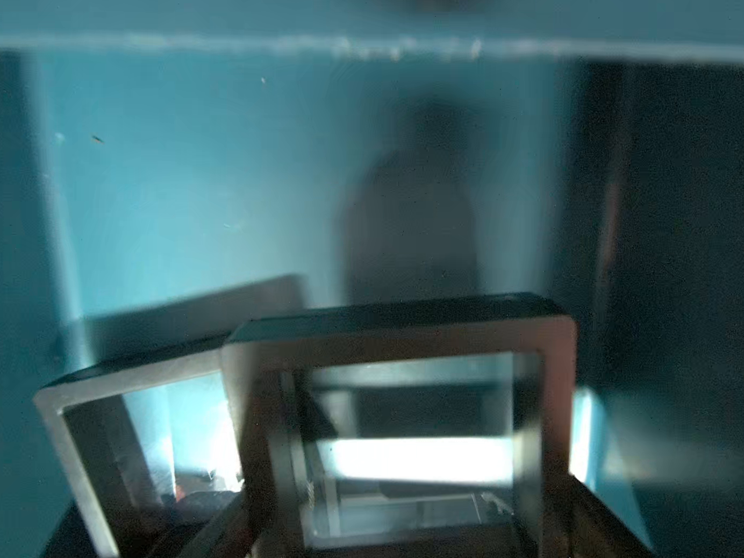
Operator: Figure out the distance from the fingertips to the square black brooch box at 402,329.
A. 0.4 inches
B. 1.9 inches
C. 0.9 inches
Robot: B
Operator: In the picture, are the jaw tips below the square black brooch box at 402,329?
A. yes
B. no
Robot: A
